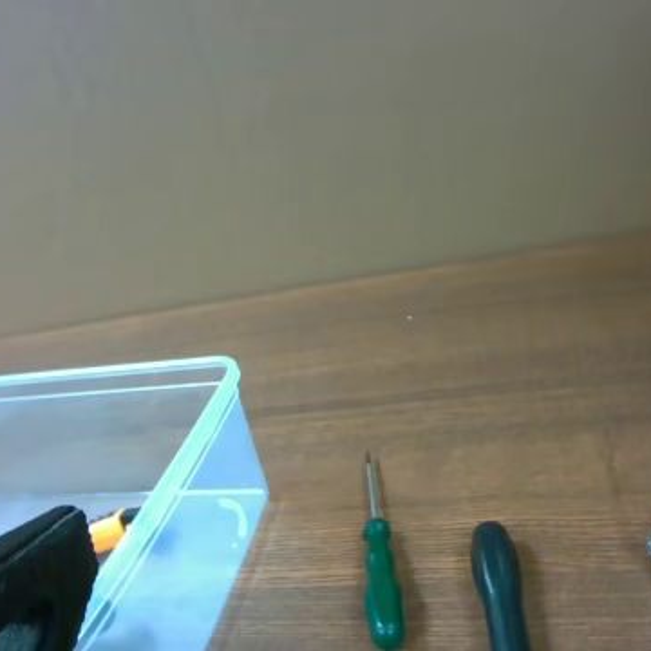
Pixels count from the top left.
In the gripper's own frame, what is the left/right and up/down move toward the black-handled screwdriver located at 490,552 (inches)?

2.1 to the right and 5.9 down

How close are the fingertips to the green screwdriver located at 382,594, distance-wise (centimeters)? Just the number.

20.8

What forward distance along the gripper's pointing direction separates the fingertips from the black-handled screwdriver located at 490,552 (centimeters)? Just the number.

14.2

